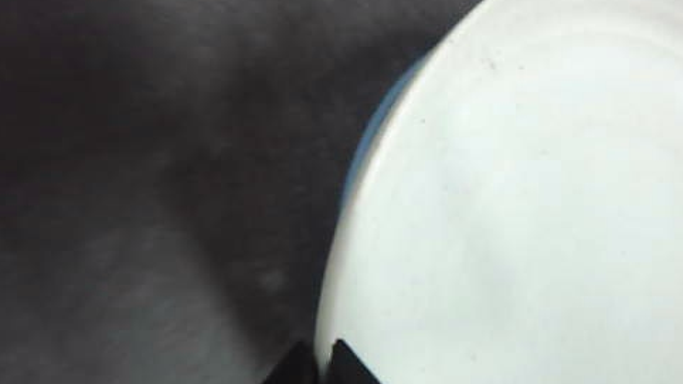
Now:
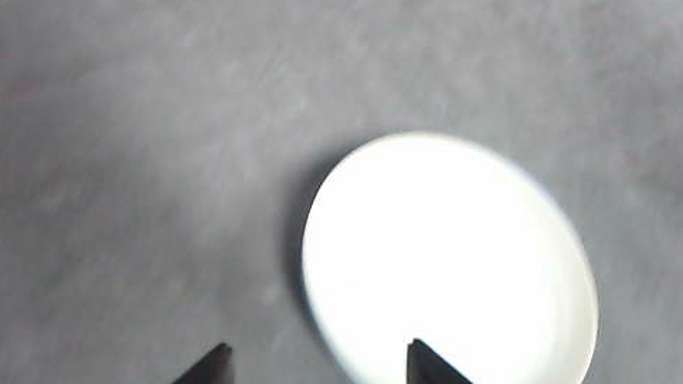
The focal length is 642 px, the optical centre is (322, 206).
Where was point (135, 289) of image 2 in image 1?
[22, 251]
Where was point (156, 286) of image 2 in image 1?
[64, 249]
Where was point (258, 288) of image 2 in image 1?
[252, 265]
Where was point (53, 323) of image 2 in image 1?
out of view
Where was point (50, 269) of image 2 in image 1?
out of view
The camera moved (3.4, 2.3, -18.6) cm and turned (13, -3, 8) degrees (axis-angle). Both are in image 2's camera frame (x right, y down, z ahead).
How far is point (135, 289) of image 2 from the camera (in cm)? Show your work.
Same point in image 1: (22, 251)
Lens distortion: small
Without the rotation = (22, 251) rotated by (-13, 3, -8) degrees = (68, 440)
Disparity in y = 440 - 289 = 151 px
Pixels from centre = 440 - 206 = 234 px
Depth = (focal length · move down - pixels from centre · move ahead) / disparity = (642 · 2.3 - 234 · (-18.6)) / 151 = (1476.6 - (-4352.4)) / 151 = 5829 / 151 = 38.6 cm
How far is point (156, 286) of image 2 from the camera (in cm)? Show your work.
Same point in image 1: (64, 249)
Lens distortion: small
Without the rotation = (64, 249) rotated by (-13, 3, -8) degrees = (110, 432)
Disparity in y = 432 - 286 = 146 px
Pixels from centre = 432 - 206 = 226 px
Depth = (focal length · move down - pixels from centre · move ahead) / disparity = (642 · 2.3 - 226 · (-18.6)) / 146 = (1476.6 - (-4203.6)) / 146 = 5680.2 / 146 = 38.9 cm
